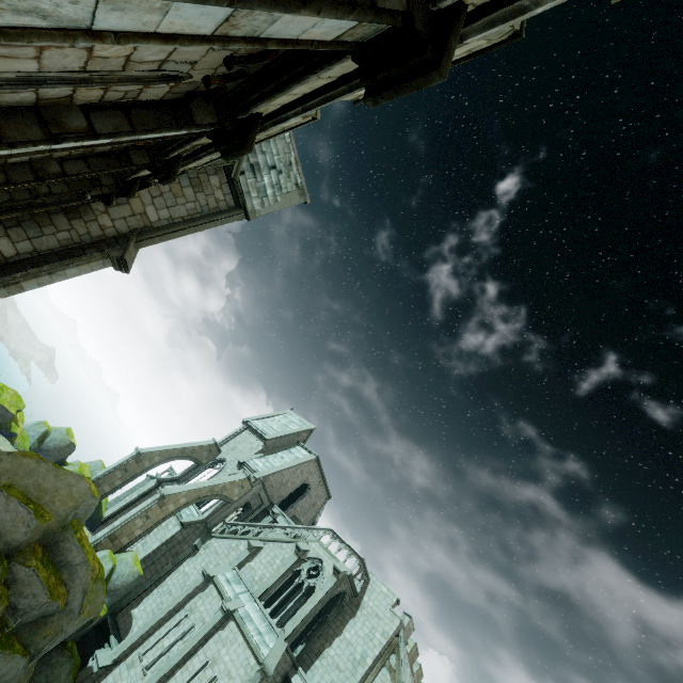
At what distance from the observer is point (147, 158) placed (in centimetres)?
661

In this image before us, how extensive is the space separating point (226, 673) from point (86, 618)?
7956 mm

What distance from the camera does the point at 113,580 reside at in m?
21.8

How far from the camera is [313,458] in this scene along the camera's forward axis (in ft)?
114

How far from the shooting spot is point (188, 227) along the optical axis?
14.3 meters

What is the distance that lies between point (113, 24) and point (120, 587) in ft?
97.5

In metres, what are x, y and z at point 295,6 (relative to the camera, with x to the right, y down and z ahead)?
(-0.24, -1.74, 1.78)

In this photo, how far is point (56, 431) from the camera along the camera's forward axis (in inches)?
1044

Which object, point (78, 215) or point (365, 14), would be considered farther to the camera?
point (78, 215)

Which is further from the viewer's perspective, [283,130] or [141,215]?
[141,215]

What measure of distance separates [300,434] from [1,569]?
26.2 m

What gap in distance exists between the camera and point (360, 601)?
23.8 meters

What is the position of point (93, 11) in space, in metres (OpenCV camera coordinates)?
(-1.07, -1.42, 1.47)

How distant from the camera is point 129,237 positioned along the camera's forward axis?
12.9m

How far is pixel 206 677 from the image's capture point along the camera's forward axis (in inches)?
739

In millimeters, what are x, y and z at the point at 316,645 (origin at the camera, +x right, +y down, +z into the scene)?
(-1619, 19601, 22047)

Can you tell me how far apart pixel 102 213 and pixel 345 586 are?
83.8ft

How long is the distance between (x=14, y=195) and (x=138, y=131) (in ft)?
22.0

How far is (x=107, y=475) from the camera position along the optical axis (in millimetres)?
28625

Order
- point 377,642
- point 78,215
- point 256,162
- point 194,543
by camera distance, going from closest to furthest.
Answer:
point 78,215
point 256,162
point 377,642
point 194,543

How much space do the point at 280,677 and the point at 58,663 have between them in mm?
11749

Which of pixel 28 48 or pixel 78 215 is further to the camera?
pixel 78 215

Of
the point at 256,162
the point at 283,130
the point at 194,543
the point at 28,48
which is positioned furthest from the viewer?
the point at 194,543
